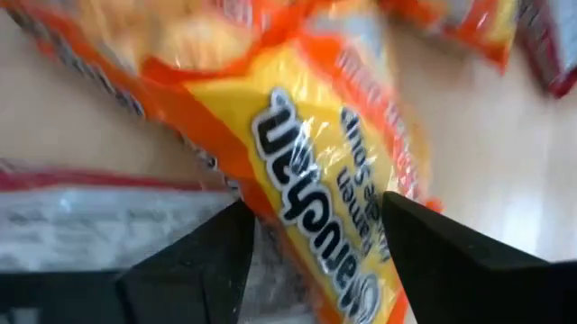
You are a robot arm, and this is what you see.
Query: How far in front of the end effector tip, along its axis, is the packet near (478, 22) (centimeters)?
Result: 11.4 centimetres
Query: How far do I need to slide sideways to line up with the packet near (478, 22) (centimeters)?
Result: right: 11.3 centimetres
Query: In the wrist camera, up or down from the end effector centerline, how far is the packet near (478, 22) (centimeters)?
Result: up: 7.5 centimetres
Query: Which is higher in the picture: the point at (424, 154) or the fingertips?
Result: the point at (424, 154)
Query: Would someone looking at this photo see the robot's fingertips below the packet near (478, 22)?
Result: yes
